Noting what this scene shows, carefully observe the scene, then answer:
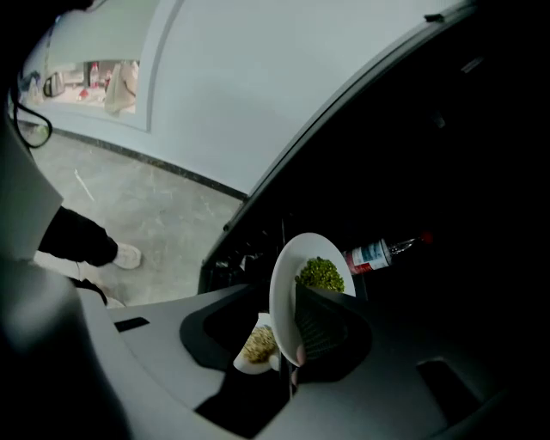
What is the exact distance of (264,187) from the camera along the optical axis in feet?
0.491

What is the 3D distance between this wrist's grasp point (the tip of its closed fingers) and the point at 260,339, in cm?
25.2

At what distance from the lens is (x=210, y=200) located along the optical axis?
85.0 centimetres

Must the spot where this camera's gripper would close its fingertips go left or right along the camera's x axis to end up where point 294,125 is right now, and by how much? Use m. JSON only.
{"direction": "right", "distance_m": 0.100}

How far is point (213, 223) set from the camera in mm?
788

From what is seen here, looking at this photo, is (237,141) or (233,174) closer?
(237,141)

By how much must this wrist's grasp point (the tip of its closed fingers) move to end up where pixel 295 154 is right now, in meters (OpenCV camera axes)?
(0.025, -0.115, 0.006)

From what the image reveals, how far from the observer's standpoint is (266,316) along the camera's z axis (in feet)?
0.902

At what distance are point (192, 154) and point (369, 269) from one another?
39.70 inches

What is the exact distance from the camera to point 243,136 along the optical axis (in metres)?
0.608

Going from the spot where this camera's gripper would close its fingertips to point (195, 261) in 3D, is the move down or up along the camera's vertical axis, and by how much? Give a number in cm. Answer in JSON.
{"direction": "down", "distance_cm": 16.9}

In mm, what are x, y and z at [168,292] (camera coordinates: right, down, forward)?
(-524, 351, 478)

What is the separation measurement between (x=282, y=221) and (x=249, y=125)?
615 mm

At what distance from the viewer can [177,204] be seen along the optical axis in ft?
2.318

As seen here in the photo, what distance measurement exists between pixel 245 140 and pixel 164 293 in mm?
889

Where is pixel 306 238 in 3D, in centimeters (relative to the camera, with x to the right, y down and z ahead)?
(3.6, 2.0, 14.8)

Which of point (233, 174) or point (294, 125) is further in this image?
point (233, 174)

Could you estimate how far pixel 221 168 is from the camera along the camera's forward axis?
78.3 cm

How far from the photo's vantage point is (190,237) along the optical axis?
2.192ft

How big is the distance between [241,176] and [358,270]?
81.9cm

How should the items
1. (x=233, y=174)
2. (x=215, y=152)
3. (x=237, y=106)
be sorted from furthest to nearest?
1. (x=233, y=174)
2. (x=215, y=152)
3. (x=237, y=106)

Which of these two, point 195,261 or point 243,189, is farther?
point 243,189

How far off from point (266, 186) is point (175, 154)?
938 mm

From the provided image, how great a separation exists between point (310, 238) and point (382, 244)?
0.204 meters

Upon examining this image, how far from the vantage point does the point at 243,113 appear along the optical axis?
50.8cm

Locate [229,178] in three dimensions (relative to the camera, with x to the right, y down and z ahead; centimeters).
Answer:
(-31.4, -29.5, 84.6)

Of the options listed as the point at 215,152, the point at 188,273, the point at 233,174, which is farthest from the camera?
the point at 233,174
